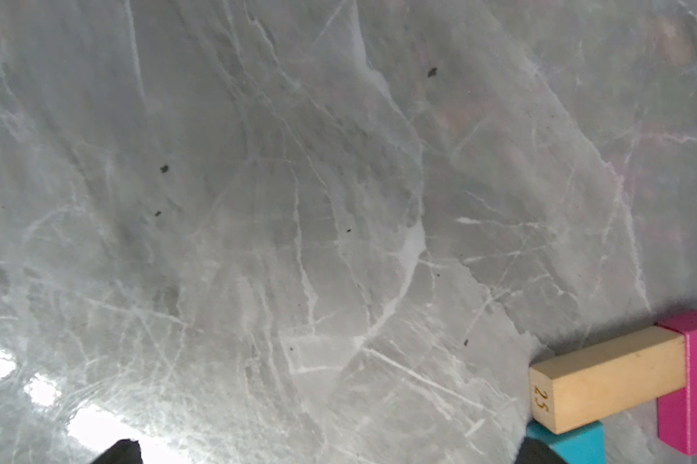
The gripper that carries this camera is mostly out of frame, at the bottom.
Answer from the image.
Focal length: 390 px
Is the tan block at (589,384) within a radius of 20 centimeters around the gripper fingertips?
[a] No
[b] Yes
b

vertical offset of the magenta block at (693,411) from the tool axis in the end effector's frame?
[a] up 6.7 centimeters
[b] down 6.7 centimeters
b

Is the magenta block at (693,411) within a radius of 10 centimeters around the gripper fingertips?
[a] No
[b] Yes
a

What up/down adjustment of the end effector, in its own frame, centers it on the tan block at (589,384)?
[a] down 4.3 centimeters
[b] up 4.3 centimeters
a

